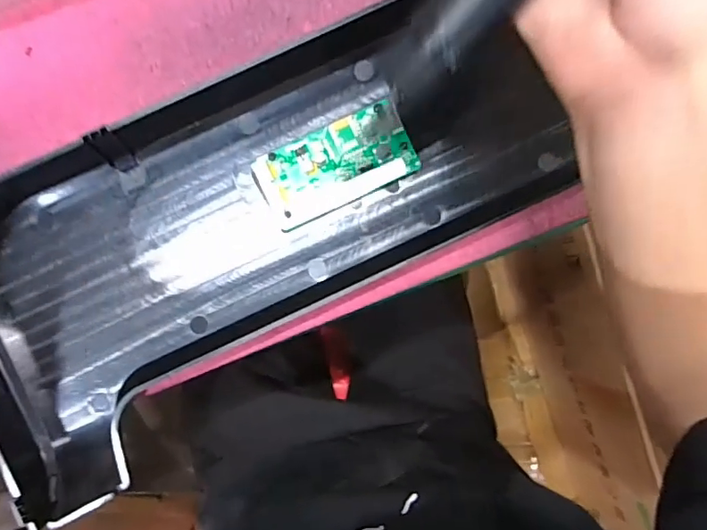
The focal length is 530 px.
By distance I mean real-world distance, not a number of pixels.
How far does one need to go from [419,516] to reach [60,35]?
1.366 ft

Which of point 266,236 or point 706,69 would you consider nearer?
point 706,69

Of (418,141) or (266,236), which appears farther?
(418,141)

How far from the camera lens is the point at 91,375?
30.9 cm

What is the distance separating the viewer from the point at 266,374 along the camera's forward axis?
0.526m

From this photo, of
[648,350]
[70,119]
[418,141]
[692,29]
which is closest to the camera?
[692,29]

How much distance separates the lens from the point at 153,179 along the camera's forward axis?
32.4 centimetres

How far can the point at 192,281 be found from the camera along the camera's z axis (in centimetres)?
32.4

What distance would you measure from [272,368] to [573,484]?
0.627 meters

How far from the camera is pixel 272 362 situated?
536 mm

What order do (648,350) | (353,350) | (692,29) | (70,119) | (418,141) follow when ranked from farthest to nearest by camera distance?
(353,350)
(418,141)
(70,119)
(648,350)
(692,29)

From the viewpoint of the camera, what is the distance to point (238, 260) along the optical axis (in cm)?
33.0

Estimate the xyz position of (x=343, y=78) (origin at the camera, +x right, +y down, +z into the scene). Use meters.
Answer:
(-0.008, -0.115, 0.344)

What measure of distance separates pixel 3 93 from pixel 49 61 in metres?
0.035

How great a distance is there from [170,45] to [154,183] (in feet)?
0.294

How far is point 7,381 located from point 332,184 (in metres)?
0.233

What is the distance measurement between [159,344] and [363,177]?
164mm

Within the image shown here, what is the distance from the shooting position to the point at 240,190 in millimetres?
334

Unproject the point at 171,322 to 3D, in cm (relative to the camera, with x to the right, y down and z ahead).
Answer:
(-11.4, 3.6, 31.8)

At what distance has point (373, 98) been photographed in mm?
344

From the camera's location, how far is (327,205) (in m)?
0.334

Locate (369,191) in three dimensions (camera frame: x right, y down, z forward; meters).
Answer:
(0.008, -0.045, 0.338)

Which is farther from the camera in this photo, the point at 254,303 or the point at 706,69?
the point at 254,303
